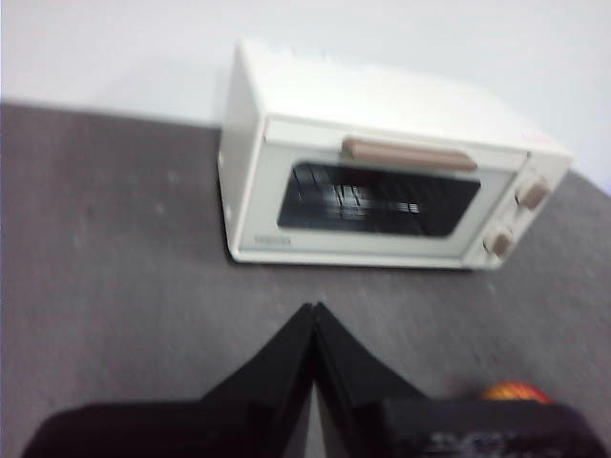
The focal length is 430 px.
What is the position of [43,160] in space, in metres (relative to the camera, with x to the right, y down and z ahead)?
(-0.344, -0.088, 0.557)

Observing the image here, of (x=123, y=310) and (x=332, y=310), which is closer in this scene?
(x=123, y=310)

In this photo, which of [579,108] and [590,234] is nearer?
[590,234]

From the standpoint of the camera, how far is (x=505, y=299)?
581 millimetres

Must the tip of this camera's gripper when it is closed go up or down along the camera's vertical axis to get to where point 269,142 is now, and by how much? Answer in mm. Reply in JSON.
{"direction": "up", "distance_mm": 107}

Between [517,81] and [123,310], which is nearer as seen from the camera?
[123,310]

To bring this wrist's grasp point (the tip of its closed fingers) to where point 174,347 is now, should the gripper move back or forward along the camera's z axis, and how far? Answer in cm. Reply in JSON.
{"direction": "forward", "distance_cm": 27.2}

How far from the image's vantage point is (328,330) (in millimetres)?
110

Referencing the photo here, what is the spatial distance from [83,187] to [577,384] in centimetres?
62.6

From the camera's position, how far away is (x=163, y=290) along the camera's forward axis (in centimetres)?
44.4

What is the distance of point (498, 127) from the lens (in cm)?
48.9

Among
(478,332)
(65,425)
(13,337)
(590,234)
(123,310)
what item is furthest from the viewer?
(590,234)

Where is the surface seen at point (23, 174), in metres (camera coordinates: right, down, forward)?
(-0.350, -0.067, 0.527)

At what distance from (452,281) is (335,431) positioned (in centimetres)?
52.2

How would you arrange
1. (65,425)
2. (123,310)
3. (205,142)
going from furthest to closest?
(205,142), (123,310), (65,425)

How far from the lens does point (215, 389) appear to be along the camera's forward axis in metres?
0.08

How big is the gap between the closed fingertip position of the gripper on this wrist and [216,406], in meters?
0.07

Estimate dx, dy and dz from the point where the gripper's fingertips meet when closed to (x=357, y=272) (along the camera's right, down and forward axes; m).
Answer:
(0.056, 0.024, 0.423)

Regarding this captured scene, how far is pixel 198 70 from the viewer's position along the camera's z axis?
683 mm

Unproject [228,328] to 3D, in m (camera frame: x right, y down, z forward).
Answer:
(-0.083, 0.098, 0.427)

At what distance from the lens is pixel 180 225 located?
0.53m

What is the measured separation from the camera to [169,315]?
421 mm

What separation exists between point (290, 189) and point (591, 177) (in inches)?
37.80

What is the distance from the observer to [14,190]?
502 millimetres

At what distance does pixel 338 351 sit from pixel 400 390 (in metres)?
0.02

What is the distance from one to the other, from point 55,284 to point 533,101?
894 mm

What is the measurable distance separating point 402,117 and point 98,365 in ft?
1.18
